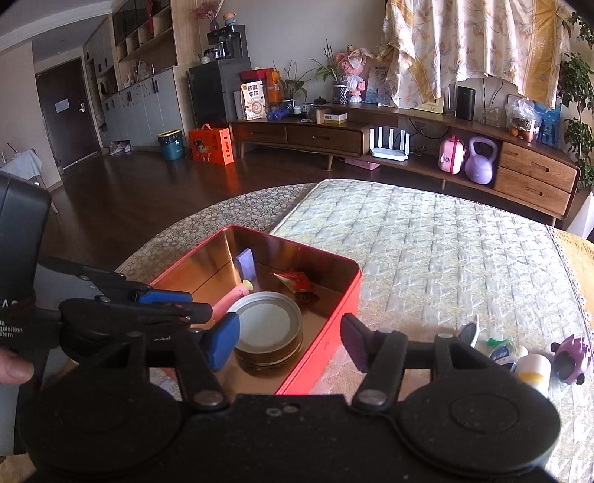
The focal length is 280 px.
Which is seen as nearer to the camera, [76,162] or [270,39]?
[270,39]

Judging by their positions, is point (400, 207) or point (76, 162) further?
point (76, 162)

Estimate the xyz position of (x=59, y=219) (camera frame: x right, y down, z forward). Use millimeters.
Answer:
(-2186, -320, 1921)

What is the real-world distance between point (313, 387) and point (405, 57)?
174.7cm

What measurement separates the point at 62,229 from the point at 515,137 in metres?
3.309

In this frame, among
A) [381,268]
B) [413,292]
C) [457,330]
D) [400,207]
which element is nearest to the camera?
[457,330]

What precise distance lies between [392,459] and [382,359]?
0.128 ft

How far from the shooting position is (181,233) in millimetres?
473

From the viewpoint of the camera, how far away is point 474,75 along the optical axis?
108.8 centimetres

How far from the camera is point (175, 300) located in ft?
0.715

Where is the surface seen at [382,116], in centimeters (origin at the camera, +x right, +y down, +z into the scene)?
(58.6, -87.4, 155.1)

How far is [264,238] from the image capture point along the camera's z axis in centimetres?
32.4

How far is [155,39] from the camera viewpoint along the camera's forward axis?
6.707 ft

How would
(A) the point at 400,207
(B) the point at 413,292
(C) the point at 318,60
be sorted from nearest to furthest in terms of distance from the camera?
(B) the point at 413,292, (A) the point at 400,207, (C) the point at 318,60

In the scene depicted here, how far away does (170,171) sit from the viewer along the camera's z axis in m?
2.311

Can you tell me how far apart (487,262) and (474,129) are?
129.3 centimetres

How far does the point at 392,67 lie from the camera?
134.3cm

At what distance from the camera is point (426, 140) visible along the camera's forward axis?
5.218 feet

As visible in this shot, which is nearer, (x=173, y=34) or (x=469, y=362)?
(x=469, y=362)

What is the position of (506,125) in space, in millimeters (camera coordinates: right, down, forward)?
(1311, -781, 1161)

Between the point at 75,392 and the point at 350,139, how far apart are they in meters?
1.804

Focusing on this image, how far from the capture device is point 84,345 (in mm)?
96

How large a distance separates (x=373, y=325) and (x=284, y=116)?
1987mm
